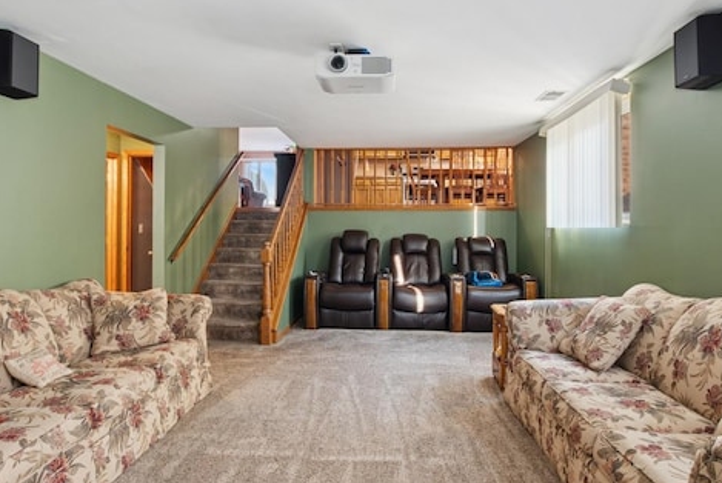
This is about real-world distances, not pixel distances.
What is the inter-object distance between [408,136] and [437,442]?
385cm

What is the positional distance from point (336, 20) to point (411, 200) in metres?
4.45

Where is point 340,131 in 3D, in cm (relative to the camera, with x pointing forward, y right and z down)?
(545, -24, -134)

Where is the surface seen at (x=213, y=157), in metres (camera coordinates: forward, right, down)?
(6.39, -2.07, -1.19)

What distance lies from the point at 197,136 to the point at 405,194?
118 inches

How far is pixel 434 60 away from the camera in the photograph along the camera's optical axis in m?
3.07

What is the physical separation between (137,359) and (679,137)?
11.6 ft

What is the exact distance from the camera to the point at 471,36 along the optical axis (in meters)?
2.67

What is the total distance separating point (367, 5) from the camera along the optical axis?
229 centimetres

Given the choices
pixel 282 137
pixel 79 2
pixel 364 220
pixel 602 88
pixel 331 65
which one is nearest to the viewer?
pixel 79 2

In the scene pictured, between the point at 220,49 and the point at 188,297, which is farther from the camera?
the point at 188,297

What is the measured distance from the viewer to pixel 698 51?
228 cm

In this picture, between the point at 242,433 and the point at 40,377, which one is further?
the point at 242,433

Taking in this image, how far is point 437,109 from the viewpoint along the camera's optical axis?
4.39 m

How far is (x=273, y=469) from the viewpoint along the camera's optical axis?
7.90 feet

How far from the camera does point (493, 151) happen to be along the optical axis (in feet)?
22.0

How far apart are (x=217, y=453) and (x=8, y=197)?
1984mm

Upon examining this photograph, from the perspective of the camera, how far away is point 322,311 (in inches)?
228

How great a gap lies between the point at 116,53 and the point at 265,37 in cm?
108

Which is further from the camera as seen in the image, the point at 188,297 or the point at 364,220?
the point at 364,220

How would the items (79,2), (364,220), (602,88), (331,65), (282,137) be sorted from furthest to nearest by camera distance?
(282,137)
(364,220)
(602,88)
(331,65)
(79,2)

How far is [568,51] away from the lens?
9.51ft

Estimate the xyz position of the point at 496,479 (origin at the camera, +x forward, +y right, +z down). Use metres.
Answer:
(2.33, 0.67, 1.16)
